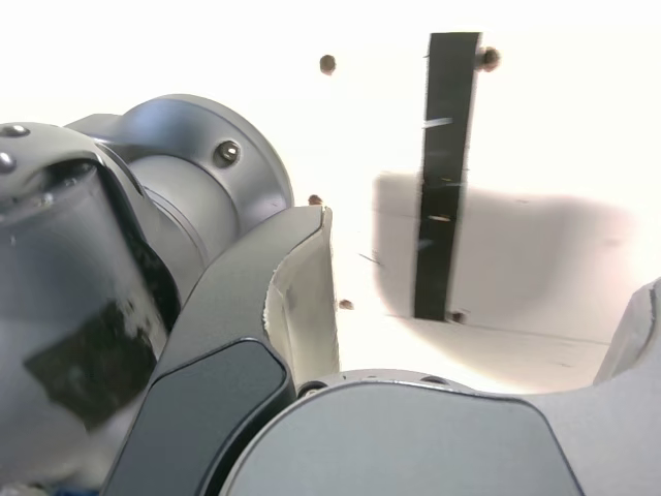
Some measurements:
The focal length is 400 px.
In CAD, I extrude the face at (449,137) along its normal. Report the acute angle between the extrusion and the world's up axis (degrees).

0

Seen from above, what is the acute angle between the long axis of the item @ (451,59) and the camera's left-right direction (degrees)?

86

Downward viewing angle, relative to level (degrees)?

52

